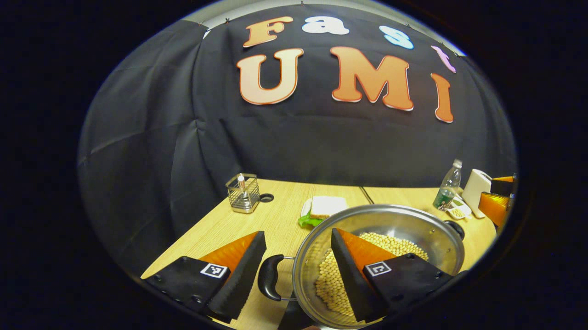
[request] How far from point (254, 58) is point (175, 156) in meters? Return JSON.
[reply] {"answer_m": 0.598}
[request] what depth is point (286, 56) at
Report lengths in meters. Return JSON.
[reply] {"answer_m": 0.419}
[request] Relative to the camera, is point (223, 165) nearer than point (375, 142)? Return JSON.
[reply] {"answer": false}
